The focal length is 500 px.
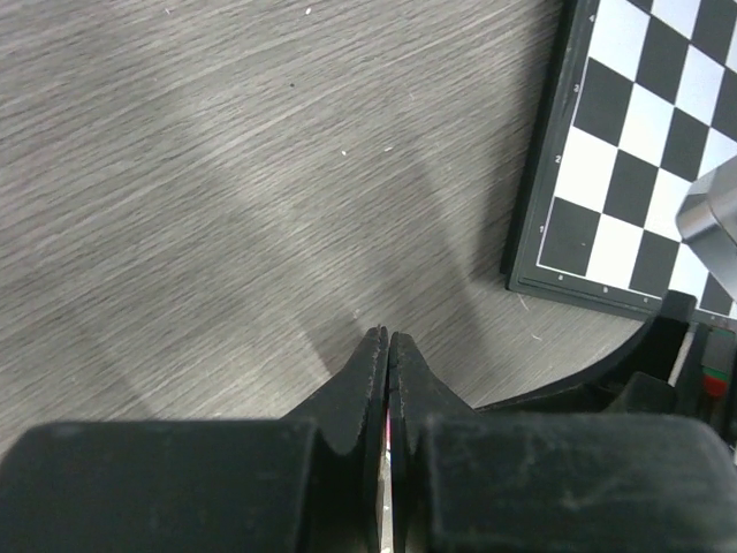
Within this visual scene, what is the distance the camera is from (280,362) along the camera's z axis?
21.8 cm

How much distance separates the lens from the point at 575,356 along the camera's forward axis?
292 millimetres

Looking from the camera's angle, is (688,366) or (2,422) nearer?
(688,366)

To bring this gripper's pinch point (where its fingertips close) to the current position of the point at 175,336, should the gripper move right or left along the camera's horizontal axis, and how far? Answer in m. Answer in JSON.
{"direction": "left", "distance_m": 0.081}

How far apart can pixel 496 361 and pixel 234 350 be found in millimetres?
139

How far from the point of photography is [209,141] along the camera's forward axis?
0.195m

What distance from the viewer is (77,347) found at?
186 mm

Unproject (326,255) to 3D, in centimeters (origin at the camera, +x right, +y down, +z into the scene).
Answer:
(-1.8, -0.9, 22.0)

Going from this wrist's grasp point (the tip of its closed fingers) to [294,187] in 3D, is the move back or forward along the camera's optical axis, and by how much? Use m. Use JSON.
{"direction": "forward", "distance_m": 0.061}

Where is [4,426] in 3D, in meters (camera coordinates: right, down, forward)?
(-0.128, 0.053, 0.180)

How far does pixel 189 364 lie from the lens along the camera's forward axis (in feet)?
0.665

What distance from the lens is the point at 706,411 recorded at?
0.132m

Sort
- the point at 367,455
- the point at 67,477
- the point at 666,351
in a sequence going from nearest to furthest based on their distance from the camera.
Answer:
the point at 67,477 < the point at 367,455 < the point at 666,351

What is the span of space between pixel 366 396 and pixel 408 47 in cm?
18.3

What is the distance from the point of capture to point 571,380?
20.3 centimetres

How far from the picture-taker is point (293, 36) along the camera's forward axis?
202 millimetres

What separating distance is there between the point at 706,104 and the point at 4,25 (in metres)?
0.335

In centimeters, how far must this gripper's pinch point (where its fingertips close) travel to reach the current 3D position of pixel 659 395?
7.8

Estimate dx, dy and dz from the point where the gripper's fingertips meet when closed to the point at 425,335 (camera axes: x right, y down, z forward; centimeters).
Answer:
(2.3, 1.1, 9.7)

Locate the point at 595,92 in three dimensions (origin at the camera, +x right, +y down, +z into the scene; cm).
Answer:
(11.5, -9.3, 24.4)

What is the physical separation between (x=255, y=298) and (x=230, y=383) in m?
0.037

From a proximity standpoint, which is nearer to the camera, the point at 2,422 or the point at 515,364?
the point at 2,422

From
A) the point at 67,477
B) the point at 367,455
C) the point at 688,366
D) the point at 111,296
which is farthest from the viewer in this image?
the point at 111,296

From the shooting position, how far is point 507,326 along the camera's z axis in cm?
26.7

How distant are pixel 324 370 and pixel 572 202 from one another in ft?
0.489

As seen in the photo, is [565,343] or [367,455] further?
[565,343]
